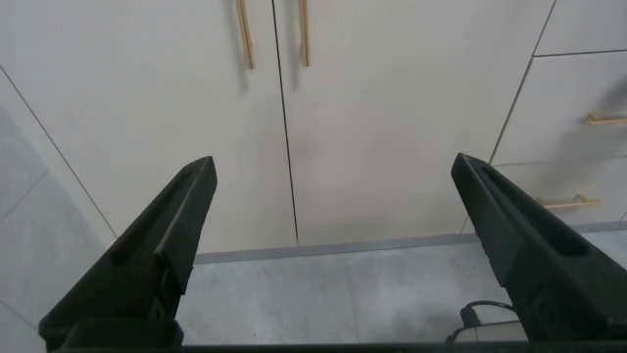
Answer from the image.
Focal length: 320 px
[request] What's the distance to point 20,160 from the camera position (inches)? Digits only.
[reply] 20.3
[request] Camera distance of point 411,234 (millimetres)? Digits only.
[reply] 794
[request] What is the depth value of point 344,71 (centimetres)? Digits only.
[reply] 50.5
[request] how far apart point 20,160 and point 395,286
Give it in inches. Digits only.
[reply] 31.6
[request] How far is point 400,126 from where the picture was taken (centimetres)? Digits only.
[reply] 58.5
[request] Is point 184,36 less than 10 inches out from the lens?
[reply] No
